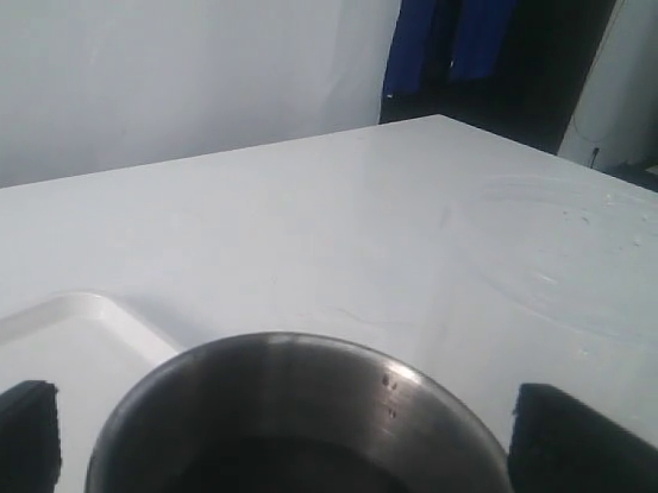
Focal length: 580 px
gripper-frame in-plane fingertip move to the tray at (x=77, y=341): left by 0.119 m, down by 0.096 m
